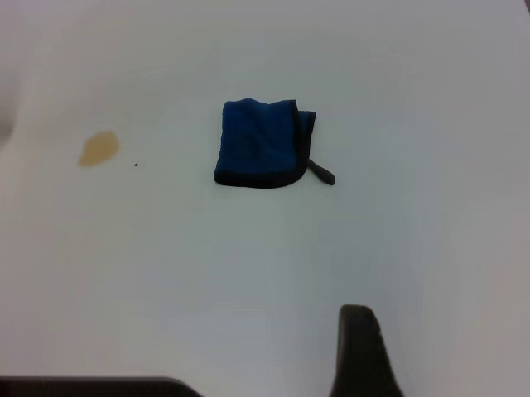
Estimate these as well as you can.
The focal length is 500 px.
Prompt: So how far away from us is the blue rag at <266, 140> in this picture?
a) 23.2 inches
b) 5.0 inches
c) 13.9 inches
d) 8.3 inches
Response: a)

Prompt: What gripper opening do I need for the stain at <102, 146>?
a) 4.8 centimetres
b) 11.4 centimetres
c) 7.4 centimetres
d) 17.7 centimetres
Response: a)

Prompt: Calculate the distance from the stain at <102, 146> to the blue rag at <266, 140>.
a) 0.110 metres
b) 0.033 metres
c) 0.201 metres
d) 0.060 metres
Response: c)

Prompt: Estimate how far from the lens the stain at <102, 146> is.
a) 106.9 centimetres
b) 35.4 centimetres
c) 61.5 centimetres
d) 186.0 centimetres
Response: c)

